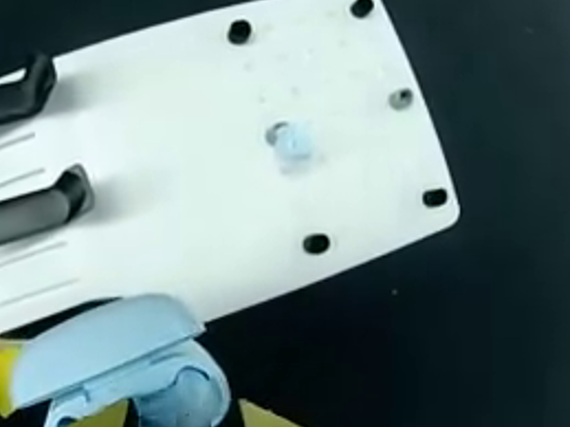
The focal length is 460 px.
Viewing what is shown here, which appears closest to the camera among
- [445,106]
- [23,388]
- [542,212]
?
[23,388]

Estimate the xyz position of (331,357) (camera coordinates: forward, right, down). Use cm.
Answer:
(25.8, 2.9, 8.2)

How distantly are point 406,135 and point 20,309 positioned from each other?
23.6 cm

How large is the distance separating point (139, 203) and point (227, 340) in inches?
3.40

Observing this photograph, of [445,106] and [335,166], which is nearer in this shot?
[335,166]

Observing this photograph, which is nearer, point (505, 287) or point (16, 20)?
point (16, 20)

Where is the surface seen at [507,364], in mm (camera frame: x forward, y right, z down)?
(296, 165, 104)

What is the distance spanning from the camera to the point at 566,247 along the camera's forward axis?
316 mm

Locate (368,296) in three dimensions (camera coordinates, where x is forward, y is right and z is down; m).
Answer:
(0.266, 0.050, 0.047)

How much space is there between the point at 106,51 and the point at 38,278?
0.414 ft

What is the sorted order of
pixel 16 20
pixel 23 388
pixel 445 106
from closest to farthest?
pixel 23 388 < pixel 16 20 < pixel 445 106

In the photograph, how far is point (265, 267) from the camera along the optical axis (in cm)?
24.2

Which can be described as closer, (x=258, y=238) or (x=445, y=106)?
(x=258, y=238)

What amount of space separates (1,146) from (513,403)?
1.242 feet

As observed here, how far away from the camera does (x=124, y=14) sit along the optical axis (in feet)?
0.776

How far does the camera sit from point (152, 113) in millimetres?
230

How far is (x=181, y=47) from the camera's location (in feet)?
0.773

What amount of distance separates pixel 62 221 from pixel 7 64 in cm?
10.4

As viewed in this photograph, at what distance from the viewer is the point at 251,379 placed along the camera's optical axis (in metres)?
0.245

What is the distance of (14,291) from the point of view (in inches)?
8.10

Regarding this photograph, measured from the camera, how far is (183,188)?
0.232 metres

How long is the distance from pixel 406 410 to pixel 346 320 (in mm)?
77

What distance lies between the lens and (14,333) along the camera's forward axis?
0.204 m
